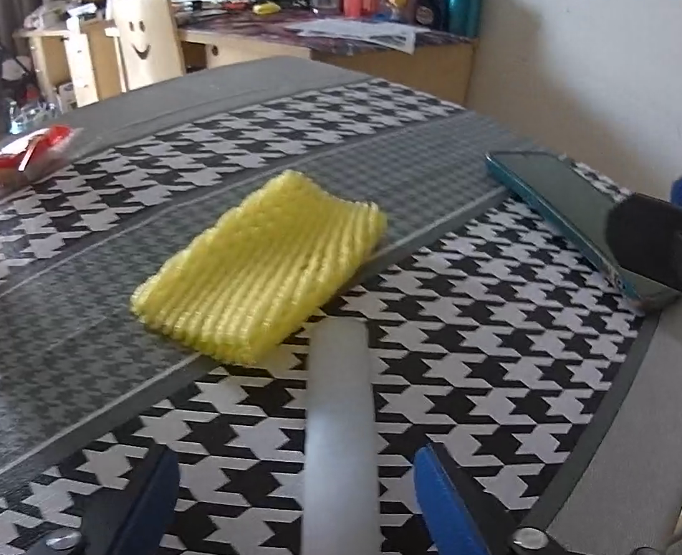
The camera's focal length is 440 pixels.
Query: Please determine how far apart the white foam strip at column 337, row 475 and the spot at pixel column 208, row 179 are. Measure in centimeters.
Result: Around 20.0 cm, point to point.
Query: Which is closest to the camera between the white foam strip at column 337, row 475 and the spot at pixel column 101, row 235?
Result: Should be the white foam strip at column 337, row 475.
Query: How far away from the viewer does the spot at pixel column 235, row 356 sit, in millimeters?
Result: Estimated at 139 mm.
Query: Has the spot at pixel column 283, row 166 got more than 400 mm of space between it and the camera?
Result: no
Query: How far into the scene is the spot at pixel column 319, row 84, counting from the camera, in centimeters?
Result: Somewhere near 42.9 cm.
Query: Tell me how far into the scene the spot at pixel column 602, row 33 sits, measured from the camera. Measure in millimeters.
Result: 715 mm from the camera.
